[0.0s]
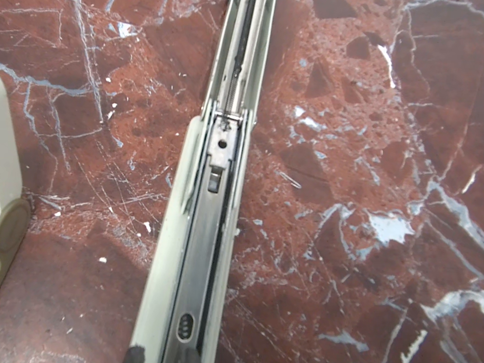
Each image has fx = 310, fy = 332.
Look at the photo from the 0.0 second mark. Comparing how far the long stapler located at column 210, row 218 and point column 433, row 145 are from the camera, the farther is point column 433, row 145.
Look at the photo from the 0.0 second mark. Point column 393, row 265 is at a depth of 174 millimetres.
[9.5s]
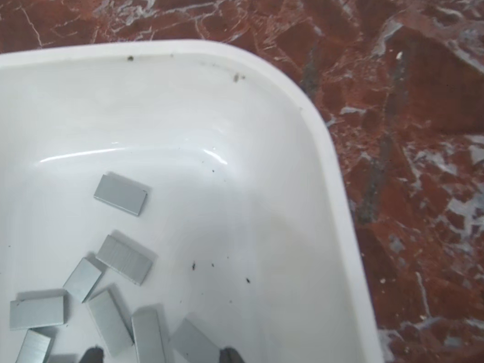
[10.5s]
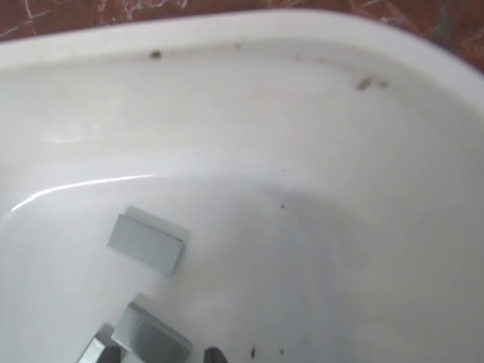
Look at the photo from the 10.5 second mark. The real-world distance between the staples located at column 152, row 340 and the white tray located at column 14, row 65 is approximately 91 millimetres.
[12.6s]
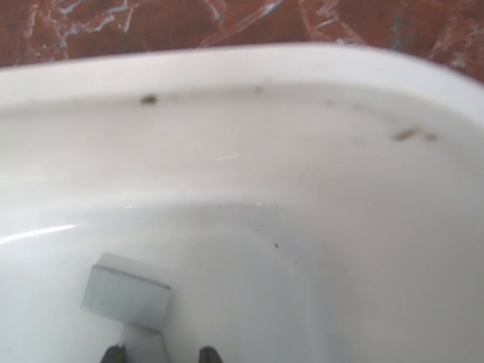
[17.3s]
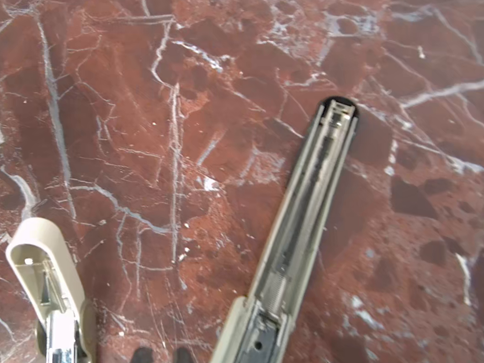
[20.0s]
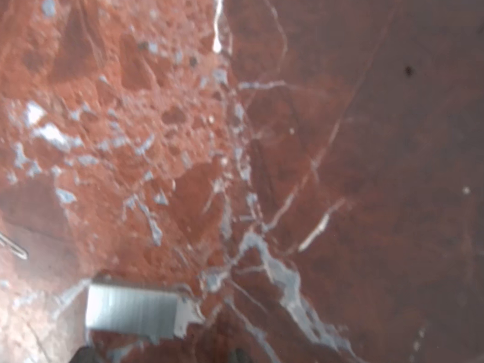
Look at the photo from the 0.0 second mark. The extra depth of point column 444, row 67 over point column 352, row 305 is 59 millimetres.
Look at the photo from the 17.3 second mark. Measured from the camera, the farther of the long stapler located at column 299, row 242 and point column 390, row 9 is point column 390, row 9.
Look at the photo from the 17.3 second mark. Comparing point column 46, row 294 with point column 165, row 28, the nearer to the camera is point column 46, row 294.
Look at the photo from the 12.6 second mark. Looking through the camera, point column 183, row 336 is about 95 millimetres away.
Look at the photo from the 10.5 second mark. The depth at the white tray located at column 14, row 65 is 54 millimetres.
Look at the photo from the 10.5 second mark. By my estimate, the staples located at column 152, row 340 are 104 millimetres from the camera.
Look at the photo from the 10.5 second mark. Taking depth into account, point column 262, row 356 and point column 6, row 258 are 101 millimetres apart.
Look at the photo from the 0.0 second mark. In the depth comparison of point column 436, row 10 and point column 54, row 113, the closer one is point column 54, row 113.
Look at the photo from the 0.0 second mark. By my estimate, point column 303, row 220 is 168 millimetres from the camera.
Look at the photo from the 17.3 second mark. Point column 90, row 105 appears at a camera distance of 237 millimetres.
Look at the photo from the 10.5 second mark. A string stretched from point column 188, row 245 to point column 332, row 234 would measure 51 millimetres.
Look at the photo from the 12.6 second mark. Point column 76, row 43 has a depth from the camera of 104 millimetres.
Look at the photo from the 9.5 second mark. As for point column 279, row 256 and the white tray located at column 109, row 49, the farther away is point column 279, row 256.
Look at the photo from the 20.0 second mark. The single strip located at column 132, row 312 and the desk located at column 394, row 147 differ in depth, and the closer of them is the single strip.
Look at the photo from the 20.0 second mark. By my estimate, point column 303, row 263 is 105 millimetres from the camera.
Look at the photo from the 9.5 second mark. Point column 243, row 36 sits 206 millimetres from the camera.
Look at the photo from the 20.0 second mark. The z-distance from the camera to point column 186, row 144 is 94 millimetres.
